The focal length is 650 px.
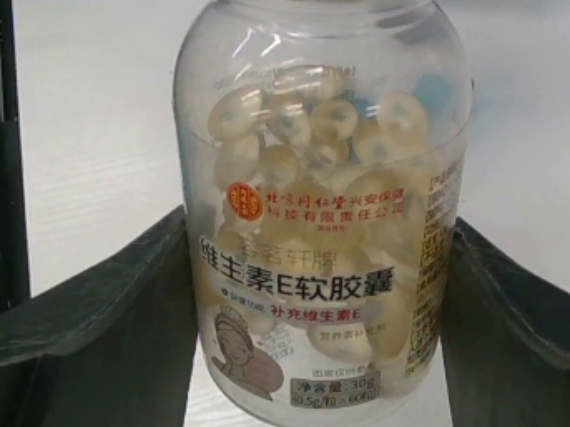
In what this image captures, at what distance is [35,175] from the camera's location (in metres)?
0.410

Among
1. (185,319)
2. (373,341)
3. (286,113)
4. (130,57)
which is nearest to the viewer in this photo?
(286,113)

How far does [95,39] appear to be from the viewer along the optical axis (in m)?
0.433

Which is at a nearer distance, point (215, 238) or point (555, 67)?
point (215, 238)

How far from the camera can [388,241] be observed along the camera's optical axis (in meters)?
0.101

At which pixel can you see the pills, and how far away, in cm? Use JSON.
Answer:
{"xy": [321, 130], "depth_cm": 8.9}

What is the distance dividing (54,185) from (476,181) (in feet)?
0.838

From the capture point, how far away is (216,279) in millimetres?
111

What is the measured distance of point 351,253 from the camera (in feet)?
0.325

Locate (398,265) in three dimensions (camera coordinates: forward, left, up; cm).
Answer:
(10.4, -1.8, -0.8)

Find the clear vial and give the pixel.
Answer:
[321, 235]

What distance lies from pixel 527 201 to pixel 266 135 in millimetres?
319

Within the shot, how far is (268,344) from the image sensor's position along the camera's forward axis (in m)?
0.110

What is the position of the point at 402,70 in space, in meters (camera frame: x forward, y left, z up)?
(0.092, -0.017, 0.021)

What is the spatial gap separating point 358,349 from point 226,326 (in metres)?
0.023

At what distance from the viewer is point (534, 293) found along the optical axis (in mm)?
94

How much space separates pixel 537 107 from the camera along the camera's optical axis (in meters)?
0.390

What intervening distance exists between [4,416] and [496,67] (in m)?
0.388

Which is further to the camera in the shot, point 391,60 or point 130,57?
point 130,57
